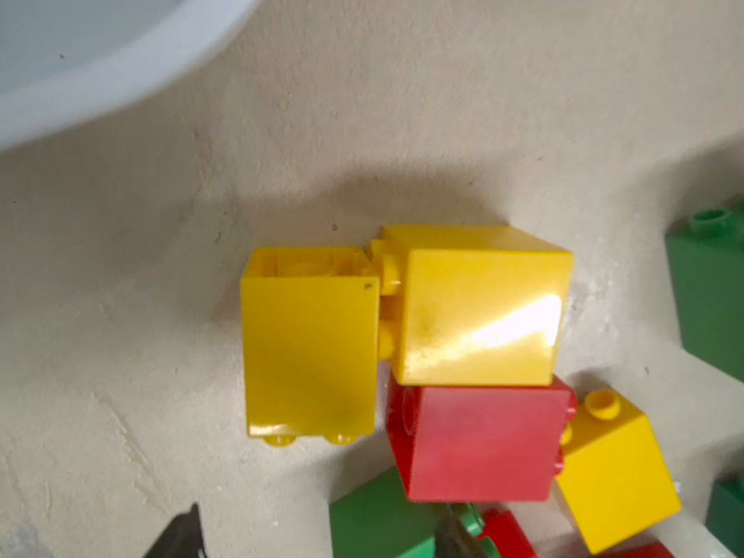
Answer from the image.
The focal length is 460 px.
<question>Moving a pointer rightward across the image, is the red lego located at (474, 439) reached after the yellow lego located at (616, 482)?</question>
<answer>no</answer>
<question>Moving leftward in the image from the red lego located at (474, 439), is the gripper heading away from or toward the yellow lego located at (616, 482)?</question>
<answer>away from</answer>
